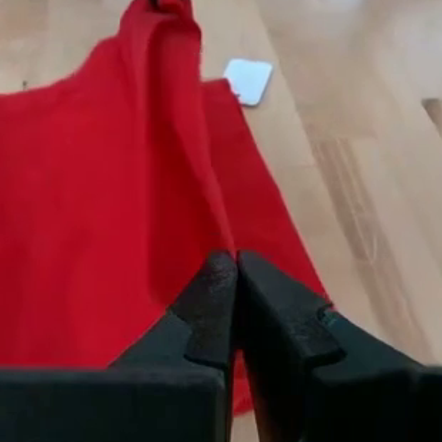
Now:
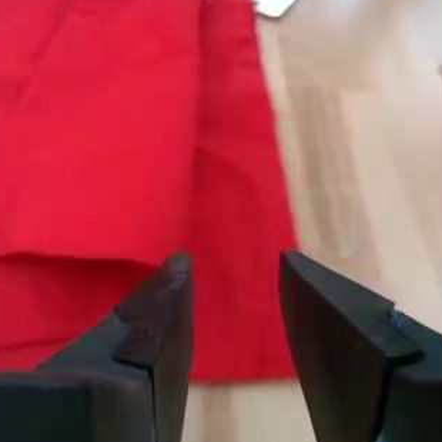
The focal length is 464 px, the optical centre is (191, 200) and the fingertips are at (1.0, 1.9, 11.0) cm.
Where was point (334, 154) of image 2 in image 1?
[353, 190]
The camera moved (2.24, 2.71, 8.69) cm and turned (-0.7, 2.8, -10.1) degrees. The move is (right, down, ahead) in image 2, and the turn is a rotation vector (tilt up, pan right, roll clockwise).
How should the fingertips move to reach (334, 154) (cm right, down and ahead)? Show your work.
Match in image 1: (353, 190)
Lens distortion: small
Corrected for the turn = (353, 190) rotated by (0.7, -2.8, 10.1) degrees = (328, 211)
Parallax in y = 211 - 154 = 57 px
Pixels from centre = 211 - 200 = 11 px
Depth = (focal length * move down - pixels from centre * move ahead) / parallax = (464 * 2.71 - 11 * 8.69) / 57 = (1257.44 - 95.59) / 57 = 1161.85 / 57 = 20.4 cm
Right of the camera = (x - centre x) * depth / focal length = (334 - 191) * 20.4 / 464 = 6.3 cm
Down from the camera = (y - centre y) * depth / focal length = (154 - 200) * 20.4 / 464 = -2.0 cm
From the fingertips = (right, down, depth) - fingertips = (6.3, -2.0, 20.4) - (1.0, 1.9, 11.0) = (5.3, -3.9, 9.4) cm
Between the fingers? no
